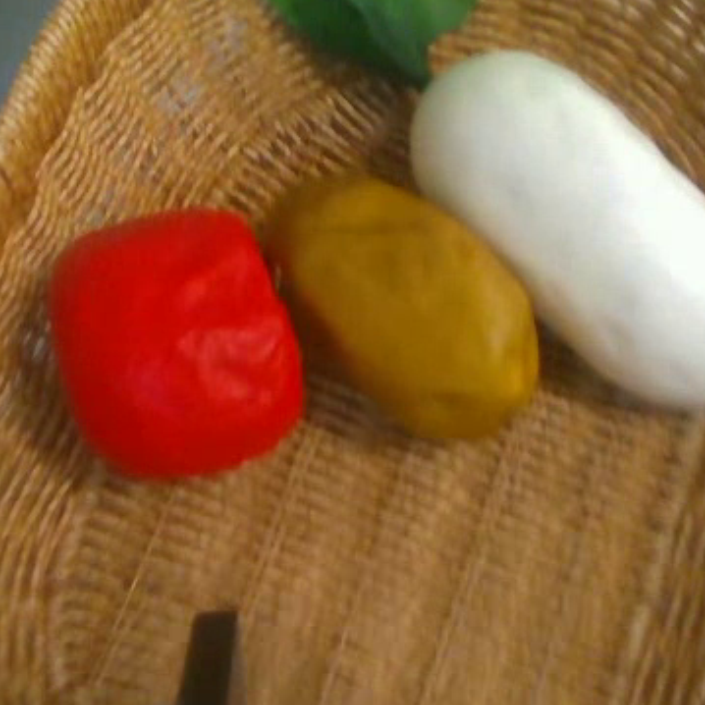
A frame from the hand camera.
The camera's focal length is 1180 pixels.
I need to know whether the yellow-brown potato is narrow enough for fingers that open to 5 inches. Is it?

Yes

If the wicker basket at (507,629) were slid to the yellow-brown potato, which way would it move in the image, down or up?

Up

